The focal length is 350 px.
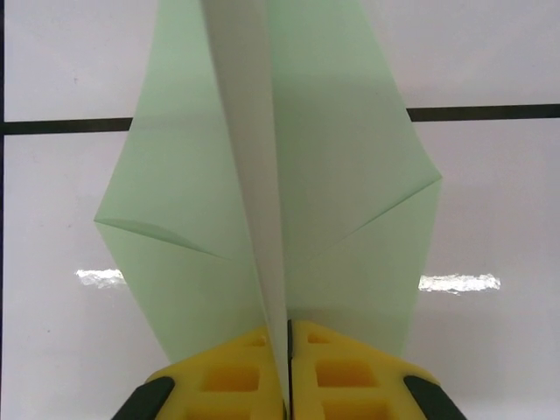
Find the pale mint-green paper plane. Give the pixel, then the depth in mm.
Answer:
[350,175], 97 mm

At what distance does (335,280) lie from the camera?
9.6 cm

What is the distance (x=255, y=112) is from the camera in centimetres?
9.9

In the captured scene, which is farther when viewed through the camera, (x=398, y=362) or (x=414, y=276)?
(x=414, y=276)

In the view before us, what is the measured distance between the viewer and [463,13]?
0.098 m

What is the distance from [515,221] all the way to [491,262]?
1.3 centimetres

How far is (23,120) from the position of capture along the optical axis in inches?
3.98

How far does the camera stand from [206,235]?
0.098 m

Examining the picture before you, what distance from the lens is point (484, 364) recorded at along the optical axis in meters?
0.094

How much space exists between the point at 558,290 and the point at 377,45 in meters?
0.085

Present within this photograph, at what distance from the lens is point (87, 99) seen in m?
0.101

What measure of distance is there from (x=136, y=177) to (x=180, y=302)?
0.038 metres

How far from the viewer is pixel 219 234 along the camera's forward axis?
98mm

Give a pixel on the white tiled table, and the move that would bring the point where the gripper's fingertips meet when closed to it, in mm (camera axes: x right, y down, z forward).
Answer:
[490, 219], offset (57, -33, 3)

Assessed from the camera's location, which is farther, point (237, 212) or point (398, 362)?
point (237, 212)

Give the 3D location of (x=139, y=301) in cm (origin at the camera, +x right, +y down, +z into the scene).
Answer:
(-4.0, 2.5, 9.8)

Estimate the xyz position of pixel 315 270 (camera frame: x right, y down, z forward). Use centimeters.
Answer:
(1.0, 1.6, 9.7)

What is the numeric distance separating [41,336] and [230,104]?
0.282ft
